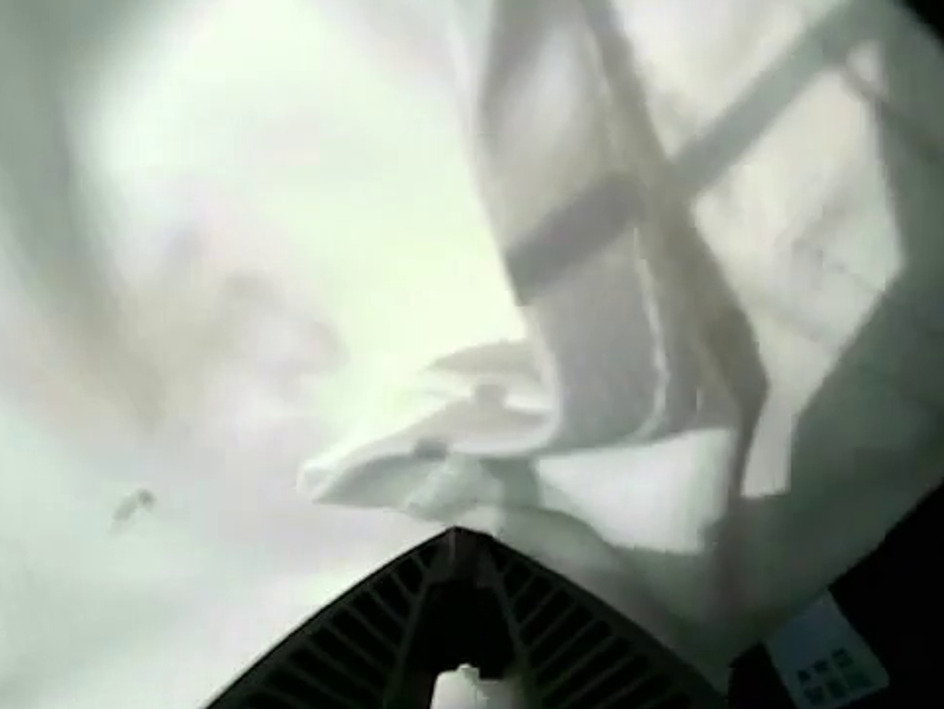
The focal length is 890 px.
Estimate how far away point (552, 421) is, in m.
0.127
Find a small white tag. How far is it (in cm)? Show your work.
Pixel: (827, 664)
Edge pixels: (786, 686), (861, 636)
Size in the image = √((861 - 786)² + (686 - 636)²) = 90 px
Physical size ≈ 1.5 cm
Distance from the camera = focal length · physical size / size in the image = 890 · 1.5 / 90 = 14.8 cm
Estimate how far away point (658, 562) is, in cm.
13.4
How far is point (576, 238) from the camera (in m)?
0.117
